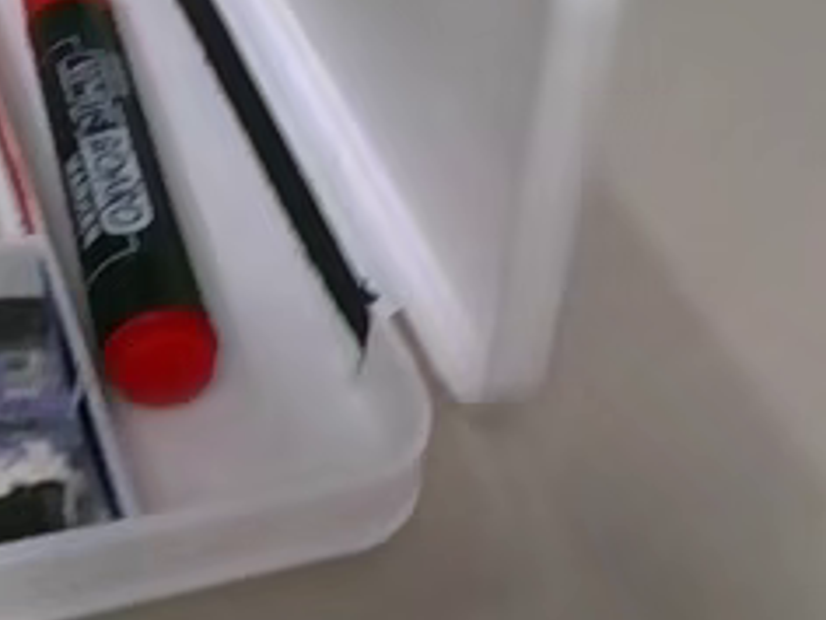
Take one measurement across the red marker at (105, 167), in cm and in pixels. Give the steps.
Physical size ≈ 1.6 cm
Opposite edges: (63, 177), (155, 156)
Size in pixels = sqrt((155 - 63)^2 + (177 - 156)^2) = 94 px
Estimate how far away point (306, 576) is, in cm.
20.8
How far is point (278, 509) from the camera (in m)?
0.197
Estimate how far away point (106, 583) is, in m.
0.194
